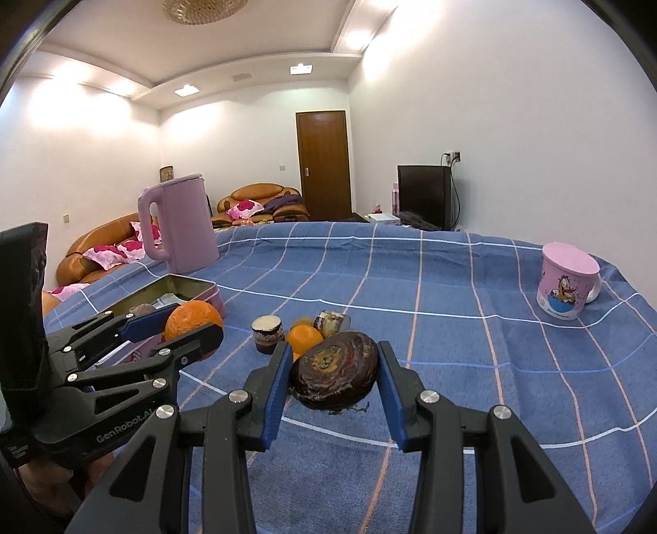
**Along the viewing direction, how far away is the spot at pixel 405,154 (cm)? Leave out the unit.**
217.4

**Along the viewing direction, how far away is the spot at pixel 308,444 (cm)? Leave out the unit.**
15.6

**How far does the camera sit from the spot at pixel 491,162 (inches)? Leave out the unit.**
43.0

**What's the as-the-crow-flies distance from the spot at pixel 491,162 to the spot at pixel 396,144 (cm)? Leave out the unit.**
146.9

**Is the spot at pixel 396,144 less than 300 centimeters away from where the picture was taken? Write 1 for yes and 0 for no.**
1

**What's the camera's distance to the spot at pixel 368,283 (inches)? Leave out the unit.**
15.4

